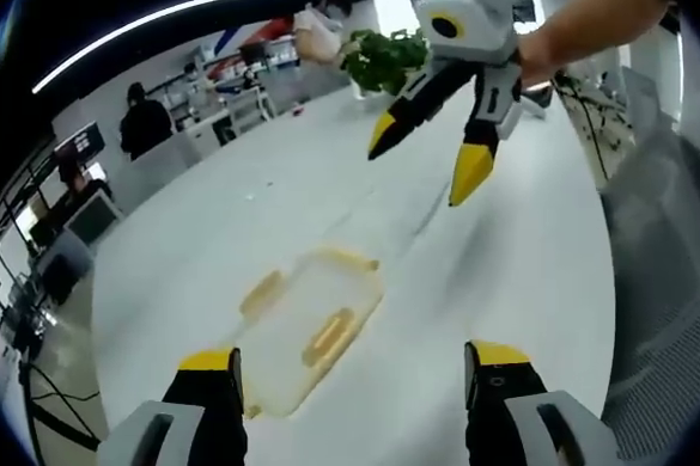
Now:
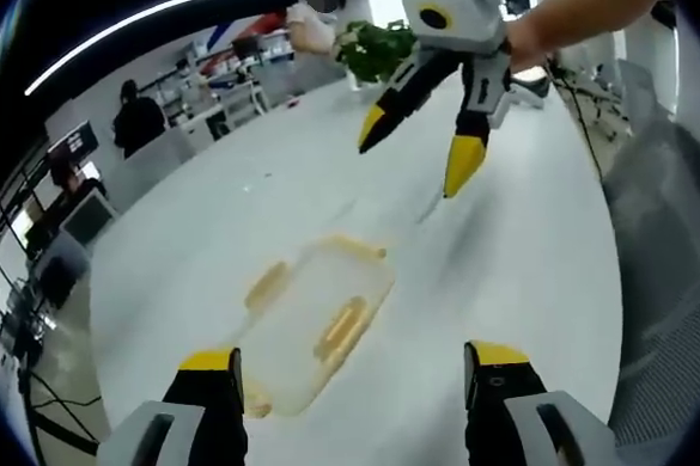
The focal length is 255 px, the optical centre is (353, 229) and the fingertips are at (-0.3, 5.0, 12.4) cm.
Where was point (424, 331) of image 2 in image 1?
[413, 342]
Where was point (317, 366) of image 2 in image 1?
[305, 371]
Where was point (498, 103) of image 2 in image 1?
[507, 113]
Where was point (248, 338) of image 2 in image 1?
[244, 340]
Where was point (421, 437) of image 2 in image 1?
[417, 442]
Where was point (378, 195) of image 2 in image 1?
[376, 206]
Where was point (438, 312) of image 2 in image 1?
[429, 324]
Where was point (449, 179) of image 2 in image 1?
[455, 187]
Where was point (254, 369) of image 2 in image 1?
[248, 372]
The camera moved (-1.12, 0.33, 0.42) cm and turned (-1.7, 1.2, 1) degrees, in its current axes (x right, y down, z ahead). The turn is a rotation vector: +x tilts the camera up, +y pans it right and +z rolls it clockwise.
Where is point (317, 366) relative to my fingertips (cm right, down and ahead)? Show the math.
Match in image 1: (305, 371)
Lens distortion: too large to triangulate
Depth by eye ≈ 18.9 cm
Right of the camera ≈ -3.0 cm
Down from the camera ≈ 11.4 cm
Offset = (right, down, depth) − fingertips = (-3.0, 11.4, 18.9) − (-0.3, 5.0, 12.4) = (-2.7, 6.4, 6.5) cm
Between the fingers? no
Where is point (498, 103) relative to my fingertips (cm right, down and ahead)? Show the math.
Match in image 1: (507, 113)
Lens distortion: too large to triangulate
Depth by eye ≈ 15.1 cm
Right of the camera ≈ 10.8 cm
Down from the camera ≈ -9.5 cm
Offset = (right, down, depth) − fingertips = (10.8, -9.5, 15.1) − (-0.3, 5.0, 12.4) = (11.1, -14.5, 2.7) cm
Between the fingers? no
